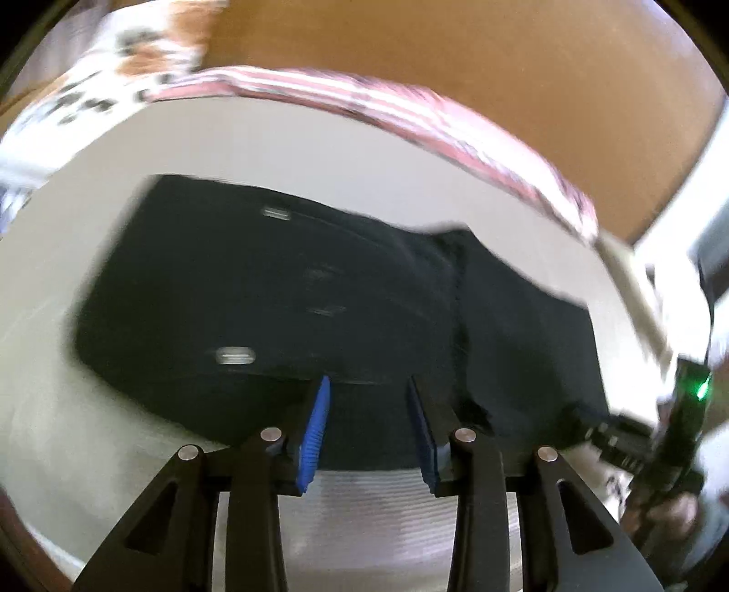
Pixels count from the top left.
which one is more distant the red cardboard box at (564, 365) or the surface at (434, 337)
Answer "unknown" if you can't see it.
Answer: unknown
Point to the pants, then give the depth in centimeters. Answer "unknown" if you can't see it.
Answer: (283, 291), 19.0 centimetres
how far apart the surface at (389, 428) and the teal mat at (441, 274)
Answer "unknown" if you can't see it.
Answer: unknown
